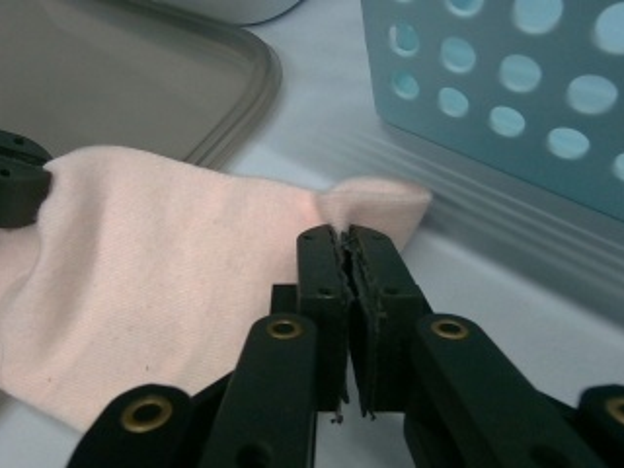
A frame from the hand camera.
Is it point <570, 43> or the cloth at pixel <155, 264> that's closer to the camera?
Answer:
Point <570, 43>
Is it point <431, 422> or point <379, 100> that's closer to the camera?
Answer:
Point <431, 422>
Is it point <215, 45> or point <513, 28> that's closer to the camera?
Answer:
Point <513, 28>
